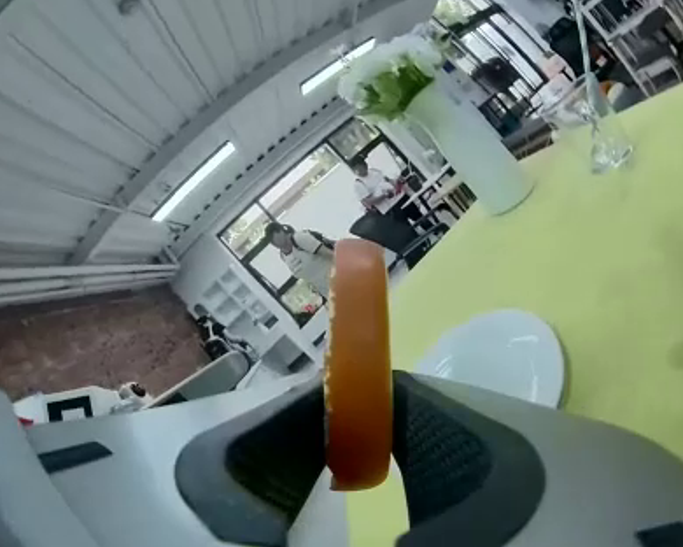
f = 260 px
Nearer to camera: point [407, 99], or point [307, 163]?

Point [407, 99].

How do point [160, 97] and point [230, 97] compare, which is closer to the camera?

Point [160, 97].

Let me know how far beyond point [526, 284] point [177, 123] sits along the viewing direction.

~192 cm.

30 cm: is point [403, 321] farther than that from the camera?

Yes.

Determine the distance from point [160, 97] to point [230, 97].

~74 cm.

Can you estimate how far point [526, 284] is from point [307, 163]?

~454 cm.

